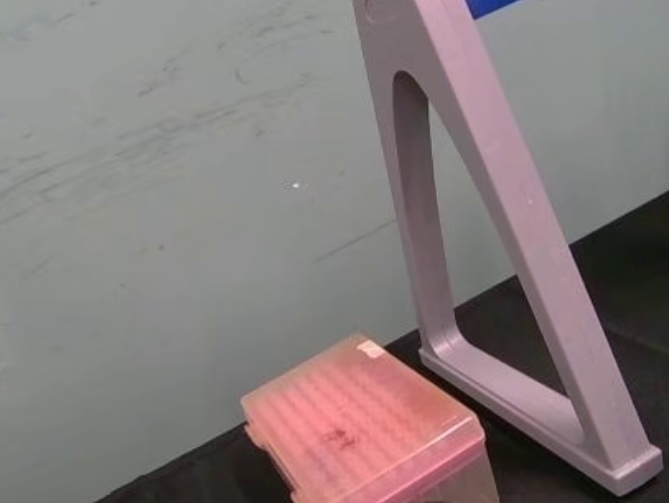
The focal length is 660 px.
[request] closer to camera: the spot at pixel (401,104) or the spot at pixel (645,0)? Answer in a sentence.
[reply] Pretty sure it's the spot at pixel (401,104).
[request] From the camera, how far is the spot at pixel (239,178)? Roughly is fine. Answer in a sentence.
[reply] It's 685 mm away.
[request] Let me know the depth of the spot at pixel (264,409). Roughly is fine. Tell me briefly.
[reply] 335 mm or so.
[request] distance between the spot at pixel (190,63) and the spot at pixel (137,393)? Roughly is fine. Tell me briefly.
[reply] Around 352 mm.
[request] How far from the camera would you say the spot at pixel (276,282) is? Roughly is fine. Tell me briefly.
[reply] Around 727 mm.
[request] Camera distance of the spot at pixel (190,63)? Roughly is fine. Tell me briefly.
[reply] Depth: 640 mm.
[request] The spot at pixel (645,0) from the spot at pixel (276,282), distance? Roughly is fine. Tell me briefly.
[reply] ~550 mm
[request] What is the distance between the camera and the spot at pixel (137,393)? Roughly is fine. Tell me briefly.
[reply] 696 mm.
